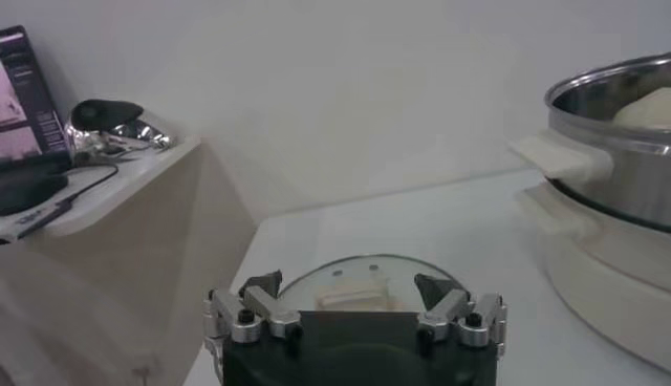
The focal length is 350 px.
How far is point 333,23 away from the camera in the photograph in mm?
585

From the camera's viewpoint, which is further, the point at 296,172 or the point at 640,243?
the point at 296,172

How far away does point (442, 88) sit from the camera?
0.618 metres

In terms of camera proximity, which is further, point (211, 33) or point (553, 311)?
point (211, 33)

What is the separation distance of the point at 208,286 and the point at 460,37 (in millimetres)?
783

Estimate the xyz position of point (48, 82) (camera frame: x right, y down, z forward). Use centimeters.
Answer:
(-55.9, -21.7, 66.2)

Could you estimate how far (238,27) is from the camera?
598 mm

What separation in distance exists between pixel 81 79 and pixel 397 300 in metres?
0.708

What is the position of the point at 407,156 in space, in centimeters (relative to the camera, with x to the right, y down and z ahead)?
(13.8, -7.4, 67.9)

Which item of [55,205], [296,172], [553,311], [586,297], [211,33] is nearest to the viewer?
[586,297]

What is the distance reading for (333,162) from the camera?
2.283 feet

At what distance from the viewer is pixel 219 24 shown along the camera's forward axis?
0.599m

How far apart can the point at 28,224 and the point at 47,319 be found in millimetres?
792

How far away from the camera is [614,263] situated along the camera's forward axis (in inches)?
11.53

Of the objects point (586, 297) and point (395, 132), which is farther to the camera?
point (395, 132)

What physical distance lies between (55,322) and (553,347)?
3.899 ft

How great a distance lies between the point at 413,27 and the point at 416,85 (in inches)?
3.75

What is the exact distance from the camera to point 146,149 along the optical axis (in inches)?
24.43

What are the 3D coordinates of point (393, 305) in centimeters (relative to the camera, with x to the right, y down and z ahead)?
(6.6, 12.9, 39.9)

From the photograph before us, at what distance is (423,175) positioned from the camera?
2.275 ft

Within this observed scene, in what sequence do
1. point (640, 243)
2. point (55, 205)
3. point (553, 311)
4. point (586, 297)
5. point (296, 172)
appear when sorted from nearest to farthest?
point (640, 243)
point (586, 297)
point (553, 311)
point (55, 205)
point (296, 172)

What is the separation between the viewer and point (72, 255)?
84.7cm

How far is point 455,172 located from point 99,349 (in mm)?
1092
